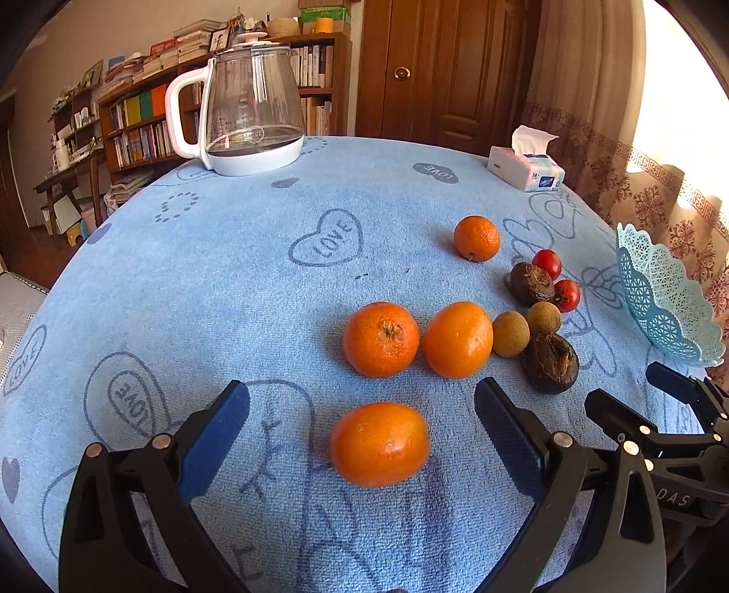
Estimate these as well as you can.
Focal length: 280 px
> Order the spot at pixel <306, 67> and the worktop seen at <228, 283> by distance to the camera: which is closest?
The nearer to the camera, of the spot at pixel <306, 67> and the worktop seen at <228, 283>, is the worktop seen at <228, 283>.
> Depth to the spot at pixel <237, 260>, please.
The spot at pixel <237, 260> appears at a camera distance of 201 mm.
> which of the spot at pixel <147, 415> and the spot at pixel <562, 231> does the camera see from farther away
Given the spot at pixel <147, 415> and the spot at pixel <562, 231>, the farther one from the lens is the spot at pixel <562, 231>.
